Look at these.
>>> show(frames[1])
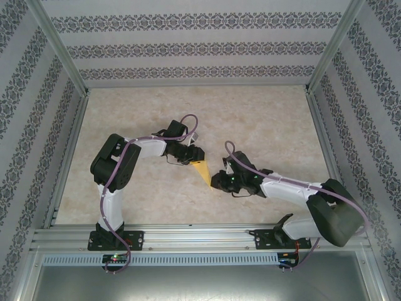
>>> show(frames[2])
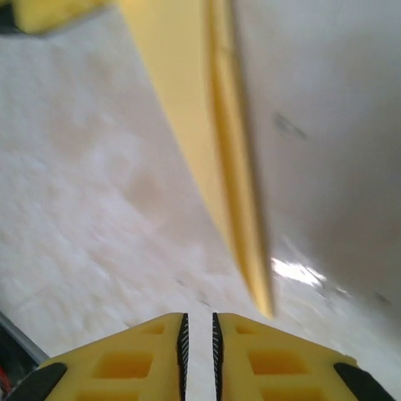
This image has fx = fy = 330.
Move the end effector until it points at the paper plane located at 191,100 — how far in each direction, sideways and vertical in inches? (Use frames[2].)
0.1 inches to the left and 2.1 inches up.
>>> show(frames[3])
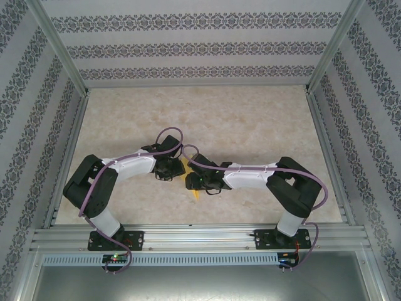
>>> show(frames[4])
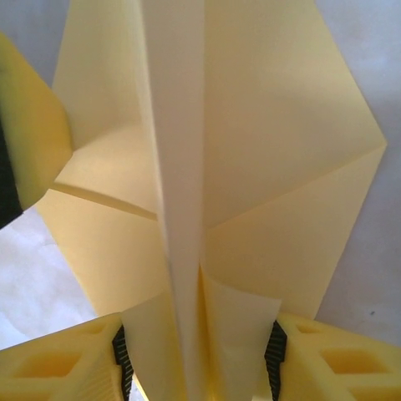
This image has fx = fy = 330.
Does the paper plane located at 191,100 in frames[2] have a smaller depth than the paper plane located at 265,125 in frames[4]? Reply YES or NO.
NO.
